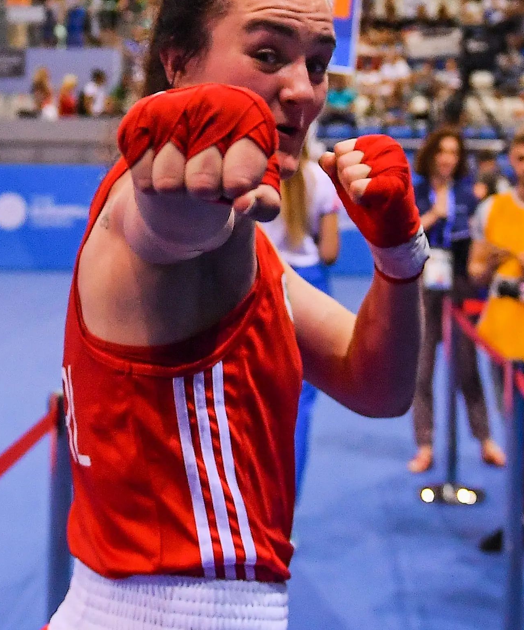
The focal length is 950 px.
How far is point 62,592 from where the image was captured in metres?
2.48

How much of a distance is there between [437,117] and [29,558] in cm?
1003

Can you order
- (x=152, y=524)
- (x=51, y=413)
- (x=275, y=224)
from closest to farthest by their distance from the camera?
(x=152, y=524) < (x=51, y=413) < (x=275, y=224)

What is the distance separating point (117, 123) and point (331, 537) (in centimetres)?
306

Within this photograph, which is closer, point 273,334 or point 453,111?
point 273,334

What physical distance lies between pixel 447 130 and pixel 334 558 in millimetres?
2345

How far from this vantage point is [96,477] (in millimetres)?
1130

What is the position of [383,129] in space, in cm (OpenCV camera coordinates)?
(166, -253, 1301)

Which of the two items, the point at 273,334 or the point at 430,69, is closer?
the point at 273,334

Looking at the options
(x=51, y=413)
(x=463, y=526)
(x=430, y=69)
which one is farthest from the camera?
(x=430, y=69)

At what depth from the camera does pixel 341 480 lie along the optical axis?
4.99 metres

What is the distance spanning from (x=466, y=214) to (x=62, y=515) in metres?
3.10

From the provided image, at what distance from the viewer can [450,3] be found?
61.2 ft

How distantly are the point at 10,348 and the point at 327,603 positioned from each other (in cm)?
498

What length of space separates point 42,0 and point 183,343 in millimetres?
18487

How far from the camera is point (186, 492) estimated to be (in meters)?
1.11

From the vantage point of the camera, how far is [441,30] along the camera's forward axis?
12502 millimetres

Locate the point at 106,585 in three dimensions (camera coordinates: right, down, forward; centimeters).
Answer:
(-19, 33, 116)

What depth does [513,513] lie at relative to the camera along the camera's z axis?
2.98 metres

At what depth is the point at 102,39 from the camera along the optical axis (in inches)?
656

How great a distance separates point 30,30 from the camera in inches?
687

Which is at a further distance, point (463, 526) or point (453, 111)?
point (453, 111)

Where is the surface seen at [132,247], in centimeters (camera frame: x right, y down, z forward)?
(-13, -7, 99)
